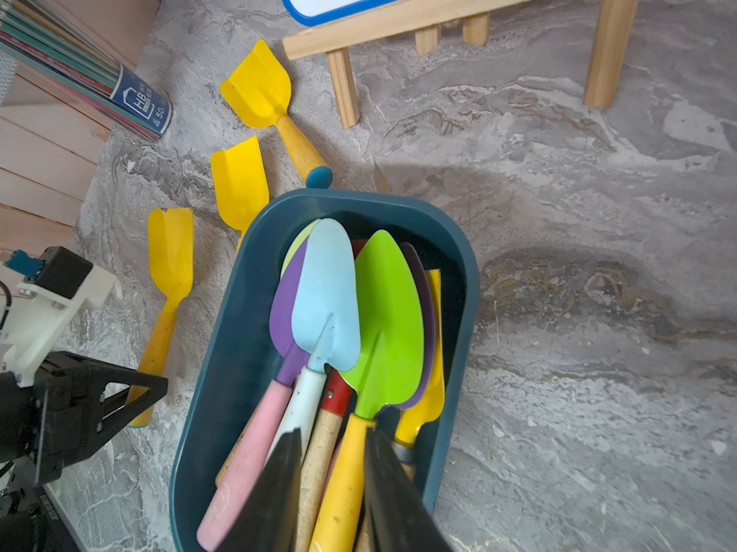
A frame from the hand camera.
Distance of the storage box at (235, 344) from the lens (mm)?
227 millimetres.
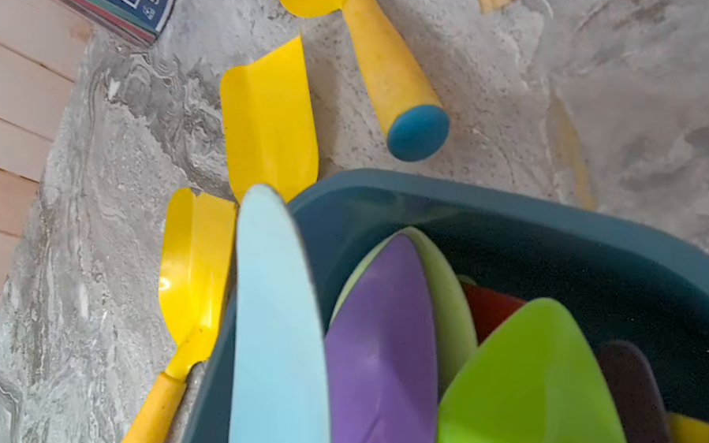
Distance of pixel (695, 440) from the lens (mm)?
118 millimetres.
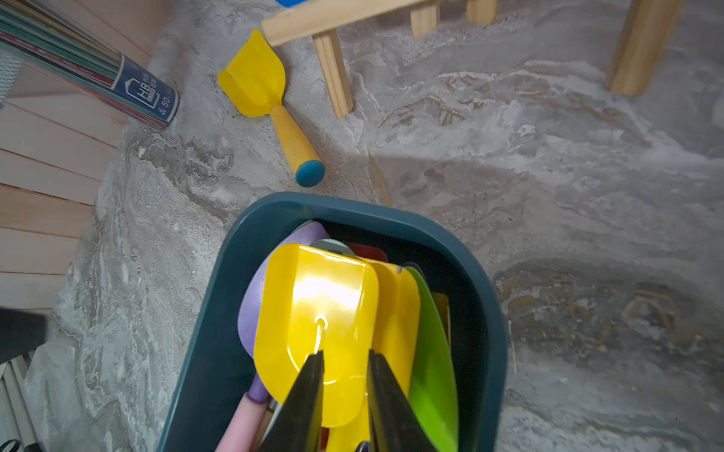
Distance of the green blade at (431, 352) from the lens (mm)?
114 millimetres.
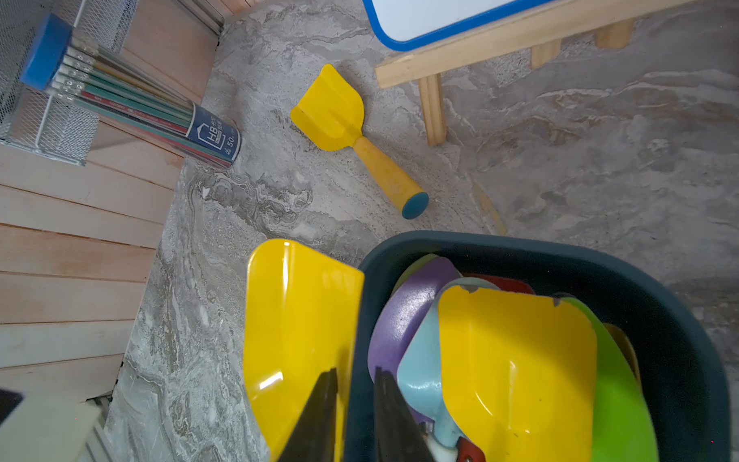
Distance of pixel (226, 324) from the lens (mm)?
337 millimetres.
